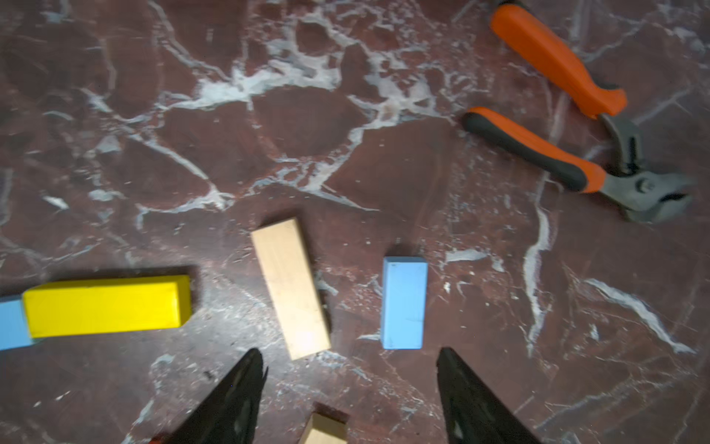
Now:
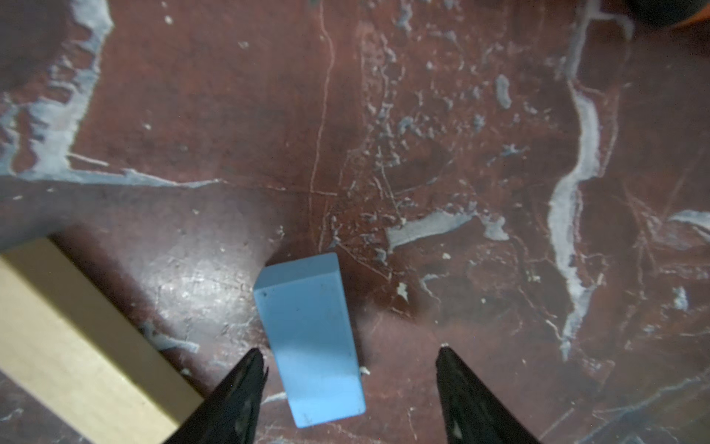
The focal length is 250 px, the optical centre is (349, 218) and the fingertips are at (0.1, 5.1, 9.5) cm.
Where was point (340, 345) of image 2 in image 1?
[418, 304]
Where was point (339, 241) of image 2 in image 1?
[423, 252]
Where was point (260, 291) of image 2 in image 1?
[391, 263]
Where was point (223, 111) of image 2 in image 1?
[391, 182]
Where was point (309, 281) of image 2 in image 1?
[414, 264]
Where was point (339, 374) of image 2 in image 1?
[414, 320]
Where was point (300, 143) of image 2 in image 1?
[417, 202]
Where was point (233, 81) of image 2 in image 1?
[398, 172]
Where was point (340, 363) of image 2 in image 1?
[416, 313]
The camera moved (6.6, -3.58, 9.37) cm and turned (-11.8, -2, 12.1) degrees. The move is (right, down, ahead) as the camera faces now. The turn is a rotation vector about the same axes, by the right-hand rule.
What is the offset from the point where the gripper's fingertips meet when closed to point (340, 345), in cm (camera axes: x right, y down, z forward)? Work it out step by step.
Same point in image 1: (418, 304)
Lens distortion: small
Without the rotation = (418, 304) rotated by (11.8, 2, -12.1) degrees = (435, 234)
Parallax in y = 234 - 345 = -111 px
Pixels from centre = 234 - 218 = 16 px
Depth = (focal length * move down - pixels from centre * move ahead) / parallax = (250 * (-3.58) - 16 * 9.37) / (-111) = (-895 - 149.92) / (-111) = -1044.92 / (-111) = 9.4 cm
Right of the camera ~ -0.3 cm
Down from the camera ~ 4.5 cm
Offset = (right, down, depth) - fingertips = (-0.3, 4.5, 9.4) - (0.1, 5.1, 9.5) = (-0.4, -0.6, -0.1) cm
Would closing now pinch that exact spot? yes
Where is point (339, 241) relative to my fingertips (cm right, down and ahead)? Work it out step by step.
Same point in image 1: (423, 252)
Lens distortion: small
Without the rotation = (423, 252) rotated by (11.8, 2, -12.1) degrees = (433, 183)
Parallax in x = 433 - 339 = 94 px
Pixels from centre = 433 - 349 = 84 px
Depth = (focal length * move right - pixels from centre * move ahead) / parallax = (250 * 6.6 - 84 * 9.37) / 94 = (1650 - 787.08) / 94 = 862.92 / 94 = 9.2 cm
Right of the camera = (x - centre x) * depth / focal length = (339 - 349) * 9.2 / 250 = -0.4 cm
Down from the camera = (y - centre y) * depth / focal length = (241 - 218) * 9.2 / 250 = 0.8 cm
Offset = (right, down, depth) - fingertips = (-0.4, 0.8, 9.2) - (0.1, 5.1, 9.5) = (-0.5, -4.3, -0.3) cm
Would closing now pinch that exact spot? no
